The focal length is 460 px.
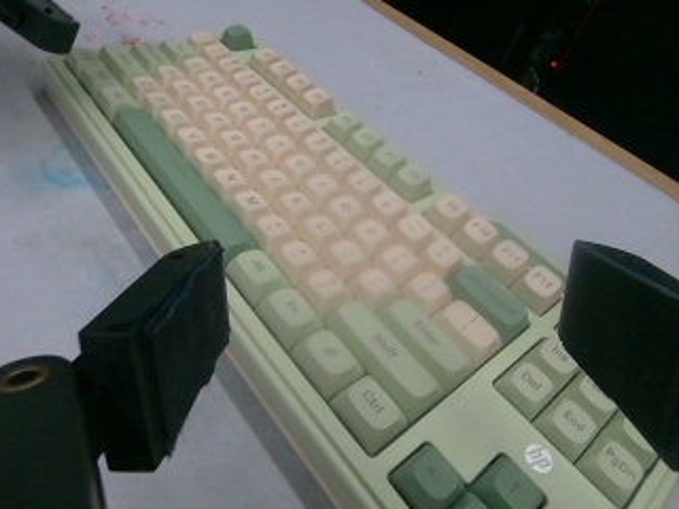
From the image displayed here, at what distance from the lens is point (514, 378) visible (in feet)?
0.563

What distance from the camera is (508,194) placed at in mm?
327

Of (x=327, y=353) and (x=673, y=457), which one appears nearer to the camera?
(x=673, y=457)

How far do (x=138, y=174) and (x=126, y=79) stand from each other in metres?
0.083

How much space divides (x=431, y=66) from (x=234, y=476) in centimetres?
43.5

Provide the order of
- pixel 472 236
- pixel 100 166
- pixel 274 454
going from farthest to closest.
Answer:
1. pixel 100 166
2. pixel 472 236
3. pixel 274 454

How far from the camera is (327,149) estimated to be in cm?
25.0

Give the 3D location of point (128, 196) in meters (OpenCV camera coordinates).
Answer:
(-0.100, -0.028, 0.224)

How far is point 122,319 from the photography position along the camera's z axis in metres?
0.068

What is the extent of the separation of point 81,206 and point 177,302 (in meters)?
0.185

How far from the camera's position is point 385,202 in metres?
0.226

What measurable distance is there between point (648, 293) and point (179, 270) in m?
0.081

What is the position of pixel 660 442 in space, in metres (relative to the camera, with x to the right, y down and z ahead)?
(0.051, 0.030, 0.071)

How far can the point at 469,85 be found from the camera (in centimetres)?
45.7

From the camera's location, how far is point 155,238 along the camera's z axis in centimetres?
21.1

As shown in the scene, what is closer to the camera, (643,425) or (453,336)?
(643,425)

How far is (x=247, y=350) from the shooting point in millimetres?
171
